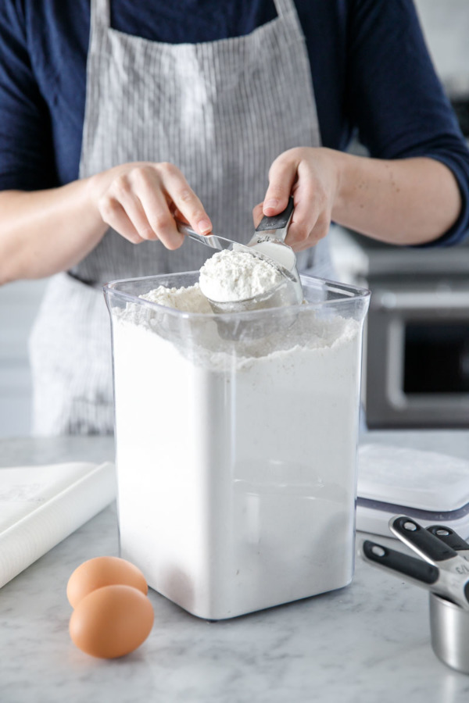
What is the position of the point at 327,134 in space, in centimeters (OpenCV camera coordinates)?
(14, -33, 109)

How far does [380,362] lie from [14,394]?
106 cm

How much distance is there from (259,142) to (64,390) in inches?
19.3

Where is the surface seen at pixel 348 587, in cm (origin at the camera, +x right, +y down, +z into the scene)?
(9, 19, 57)

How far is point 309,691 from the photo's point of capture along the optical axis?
1.43ft

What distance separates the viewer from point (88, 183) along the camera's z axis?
0.78 meters

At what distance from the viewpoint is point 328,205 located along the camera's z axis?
733 mm

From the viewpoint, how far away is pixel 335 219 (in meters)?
0.93

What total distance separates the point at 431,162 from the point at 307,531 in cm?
62

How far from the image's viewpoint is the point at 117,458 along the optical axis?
59 cm

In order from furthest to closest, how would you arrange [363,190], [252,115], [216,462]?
[252,115] > [363,190] > [216,462]

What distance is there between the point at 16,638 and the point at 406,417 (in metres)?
1.59

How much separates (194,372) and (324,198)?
30 centimetres

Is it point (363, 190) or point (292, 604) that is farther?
point (363, 190)

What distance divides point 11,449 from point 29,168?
0.41m

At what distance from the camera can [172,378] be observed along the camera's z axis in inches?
19.6

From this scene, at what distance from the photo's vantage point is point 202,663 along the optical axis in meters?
0.47

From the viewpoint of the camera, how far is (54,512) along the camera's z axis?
2.08 feet

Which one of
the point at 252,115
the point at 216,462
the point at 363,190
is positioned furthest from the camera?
the point at 252,115

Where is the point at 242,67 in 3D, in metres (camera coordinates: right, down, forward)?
(0.01, -0.41, 1.02)

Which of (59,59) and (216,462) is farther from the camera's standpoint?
(59,59)

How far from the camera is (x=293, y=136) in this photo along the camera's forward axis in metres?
1.05
